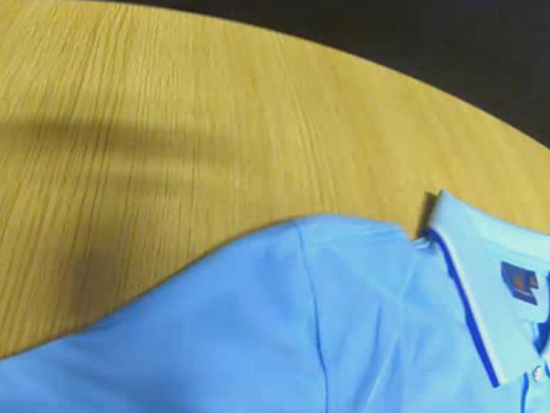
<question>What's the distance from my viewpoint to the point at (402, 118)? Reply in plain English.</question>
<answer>Somewhere near 32.4 centimetres.</answer>
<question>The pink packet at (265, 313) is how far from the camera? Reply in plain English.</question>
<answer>I can't answer that: there isn't a pink packet in the photo.</answer>
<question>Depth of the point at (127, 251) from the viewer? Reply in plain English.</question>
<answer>17.1 centimetres.</answer>
